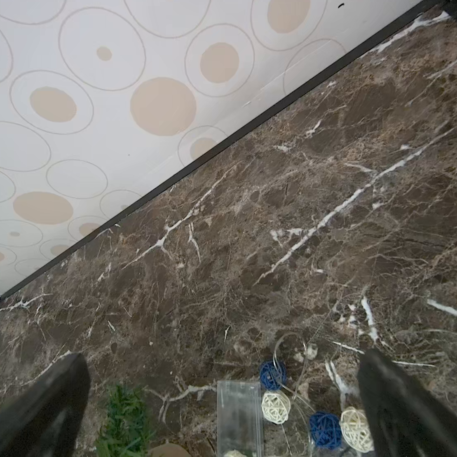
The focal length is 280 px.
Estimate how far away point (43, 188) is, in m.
0.527
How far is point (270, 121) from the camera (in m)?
0.441
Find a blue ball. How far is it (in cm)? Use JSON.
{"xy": [325, 425], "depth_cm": 26.1}
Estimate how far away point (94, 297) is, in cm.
53.5
